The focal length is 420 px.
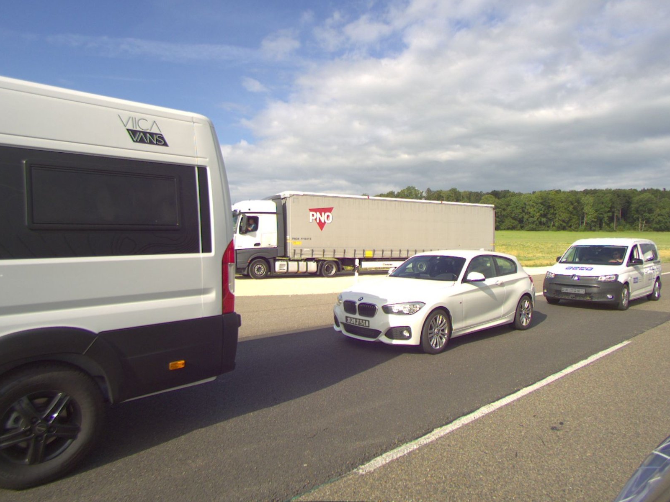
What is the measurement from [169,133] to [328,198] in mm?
17822

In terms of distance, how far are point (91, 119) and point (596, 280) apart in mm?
10728

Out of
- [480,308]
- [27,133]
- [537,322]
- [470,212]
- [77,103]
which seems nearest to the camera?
[27,133]

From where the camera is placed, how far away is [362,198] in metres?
21.8

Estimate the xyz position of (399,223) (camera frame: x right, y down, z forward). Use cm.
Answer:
(352, -145, 2276)

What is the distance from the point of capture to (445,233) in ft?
79.1

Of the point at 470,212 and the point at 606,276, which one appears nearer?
the point at 606,276

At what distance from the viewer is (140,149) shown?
9.79ft

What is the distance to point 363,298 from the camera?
598cm

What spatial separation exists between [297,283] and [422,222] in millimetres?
9418

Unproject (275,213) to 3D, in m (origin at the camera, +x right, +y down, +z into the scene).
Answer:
(-2.81, -1.74, 19.71)

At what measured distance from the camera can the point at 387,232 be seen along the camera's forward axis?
73.5ft

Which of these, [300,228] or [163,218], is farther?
[300,228]

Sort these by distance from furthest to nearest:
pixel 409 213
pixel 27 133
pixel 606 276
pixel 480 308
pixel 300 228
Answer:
pixel 409 213 → pixel 300 228 → pixel 606 276 → pixel 480 308 → pixel 27 133

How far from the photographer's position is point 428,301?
5.70 metres

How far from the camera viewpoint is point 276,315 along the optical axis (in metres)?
8.80

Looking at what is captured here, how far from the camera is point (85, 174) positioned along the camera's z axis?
108 inches

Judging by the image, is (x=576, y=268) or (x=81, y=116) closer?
(x=81, y=116)

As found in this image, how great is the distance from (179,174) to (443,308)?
14.3 feet

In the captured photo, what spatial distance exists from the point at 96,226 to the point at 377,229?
779 inches

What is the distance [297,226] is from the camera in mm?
20176

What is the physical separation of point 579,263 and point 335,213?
483 inches

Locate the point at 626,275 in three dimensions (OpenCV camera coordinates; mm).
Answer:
(6976, 572, 10009)
